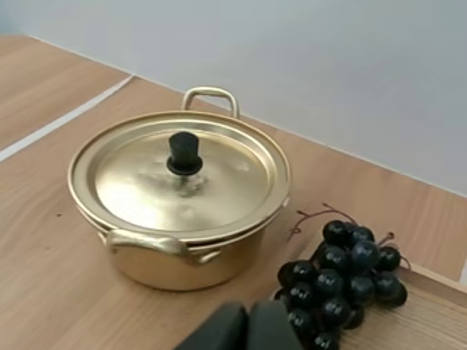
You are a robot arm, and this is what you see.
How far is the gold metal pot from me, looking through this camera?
401 millimeters
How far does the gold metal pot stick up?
100 millimeters
